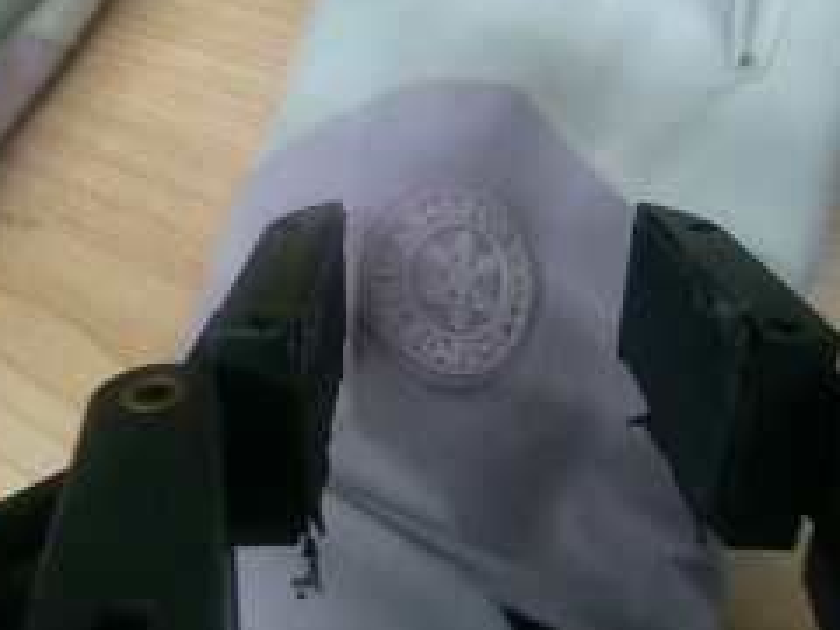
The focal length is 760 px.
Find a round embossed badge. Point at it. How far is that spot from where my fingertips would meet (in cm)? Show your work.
Where the fingertips would meet: at (471, 278), depth ≈ 11.2 cm
Round embossed badge: at (446, 264), depth ≈ 9.8 cm
Forward = object depth − fingertip depth = 9.8 − 11.2 = -1.4 cm
Right of the fingertips ≈ -0.4 cm
Down from the fingertips ≈ -0.3 cm
Total distance = √(forward² + right² + down²) = √((-1.4)² + (-0.4)² + (-0.3)²) = 1.5 cm
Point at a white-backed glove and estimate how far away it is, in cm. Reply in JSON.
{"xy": [579, 54], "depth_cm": 11.3}
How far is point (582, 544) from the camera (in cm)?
8.8
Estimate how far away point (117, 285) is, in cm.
16.7
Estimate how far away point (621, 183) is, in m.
0.10
